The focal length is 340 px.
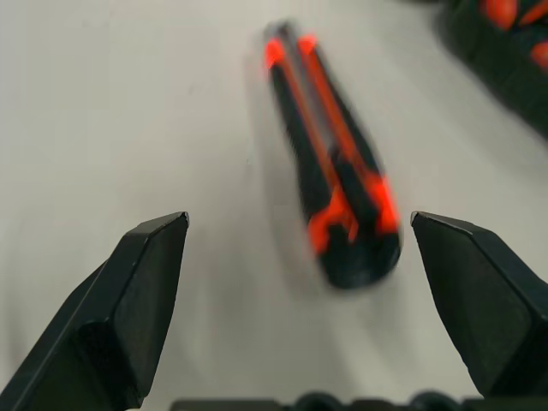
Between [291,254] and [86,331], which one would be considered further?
[291,254]

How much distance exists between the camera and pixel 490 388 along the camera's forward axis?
0.067 meters

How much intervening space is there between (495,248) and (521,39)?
0.151 m

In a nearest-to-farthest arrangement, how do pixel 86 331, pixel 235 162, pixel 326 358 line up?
pixel 86 331 → pixel 326 358 → pixel 235 162

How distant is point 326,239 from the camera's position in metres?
0.124

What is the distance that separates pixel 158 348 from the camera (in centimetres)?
7.5

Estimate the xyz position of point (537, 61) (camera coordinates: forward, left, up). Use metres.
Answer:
(0.159, -0.126, 0.069)

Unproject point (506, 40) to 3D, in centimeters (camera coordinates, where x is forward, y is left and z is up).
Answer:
(16.7, -11.7, 8.3)

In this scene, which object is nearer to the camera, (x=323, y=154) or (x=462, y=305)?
(x=462, y=305)

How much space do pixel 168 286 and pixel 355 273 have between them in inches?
2.60

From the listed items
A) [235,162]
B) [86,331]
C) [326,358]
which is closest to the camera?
[86,331]

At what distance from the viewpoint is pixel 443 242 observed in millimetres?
86

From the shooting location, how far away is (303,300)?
12.2cm

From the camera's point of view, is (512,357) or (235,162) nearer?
(512,357)

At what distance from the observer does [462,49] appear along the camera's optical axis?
0.181 meters

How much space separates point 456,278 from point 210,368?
80 millimetres

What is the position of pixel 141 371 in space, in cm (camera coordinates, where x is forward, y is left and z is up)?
(6.7, 2.6, -3.3)

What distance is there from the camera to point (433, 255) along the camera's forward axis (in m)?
0.092

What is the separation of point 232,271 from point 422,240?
6.6 centimetres

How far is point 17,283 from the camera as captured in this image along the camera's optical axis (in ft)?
0.399

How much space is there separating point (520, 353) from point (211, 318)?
0.088m

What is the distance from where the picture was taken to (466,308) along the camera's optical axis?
0.248ft

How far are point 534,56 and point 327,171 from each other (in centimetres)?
12.4
